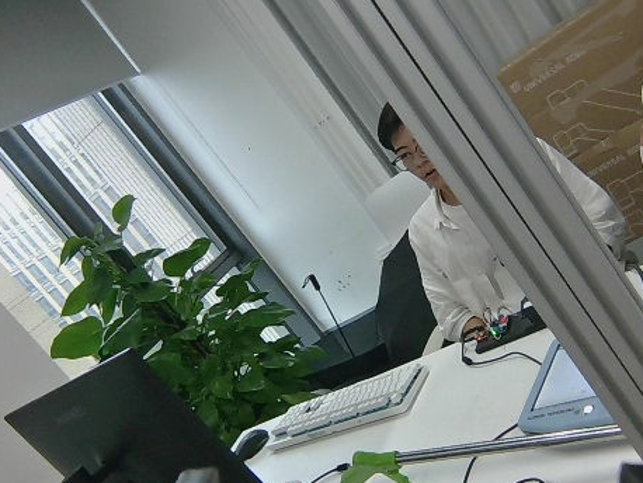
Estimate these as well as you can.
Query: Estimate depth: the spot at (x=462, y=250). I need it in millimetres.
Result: I'd say 1587 millimetres.
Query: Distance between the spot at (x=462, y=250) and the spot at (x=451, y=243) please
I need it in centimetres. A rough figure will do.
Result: I get 3 centimetres.
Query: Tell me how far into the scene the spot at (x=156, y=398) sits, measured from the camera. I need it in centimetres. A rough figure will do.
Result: That's 98 centimetres.
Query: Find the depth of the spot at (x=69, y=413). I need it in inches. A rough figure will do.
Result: 44 inches.
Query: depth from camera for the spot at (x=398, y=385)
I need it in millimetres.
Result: I'd estimate 1305 millimetres.
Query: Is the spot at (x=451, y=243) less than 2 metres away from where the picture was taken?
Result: yes
